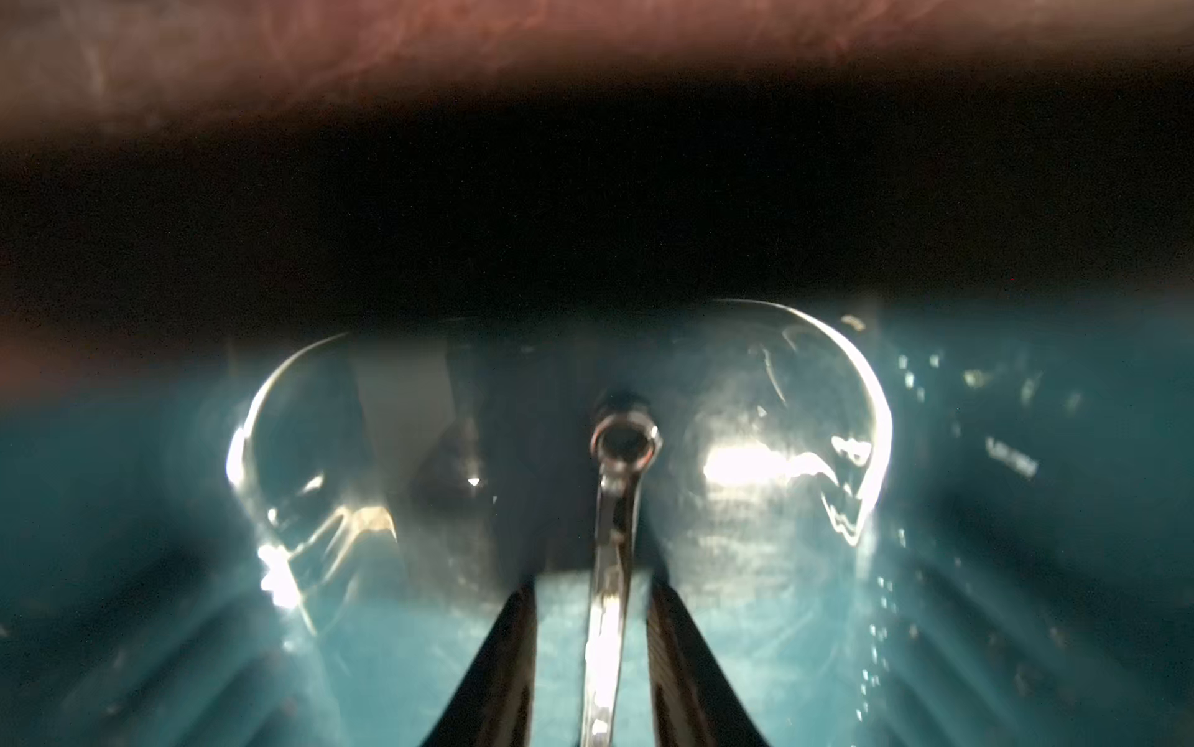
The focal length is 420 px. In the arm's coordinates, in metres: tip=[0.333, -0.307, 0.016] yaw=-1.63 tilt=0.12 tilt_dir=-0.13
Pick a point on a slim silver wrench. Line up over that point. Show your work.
Slim silver wrench: pixel (614, 538)
Spot straight below the gripper: (593, 608)
Gap right in the picture ~ 0.005 m
Gap up in the picture ~ 0.018 m
Picture right, in the arm's axes = (cos(yaw), sin(yaw)) = (cos(-1.63), sin(-1.63)) = (-0.059, -0.998)
Picture up, in the arm's axes = (-sin(yaw), cos(yaw)) = (0.998, -0.059)
Move = gap right * picture right + gap up * picture up = 0.005 * (-0.059, -0.998) + 0.018 * (0.998, -0.059) = (0.018, -0.006) m
Goal = tip + move = (0.333, -0.307) + (0.018, -0.006) = (0.351, -0.313) m
Distance to move = sqrt(0.018**2 + (-0.006)**2) = 0.019 m
Lined up before moving (within 0.02 m)? 0.019 < 0.02, so yes
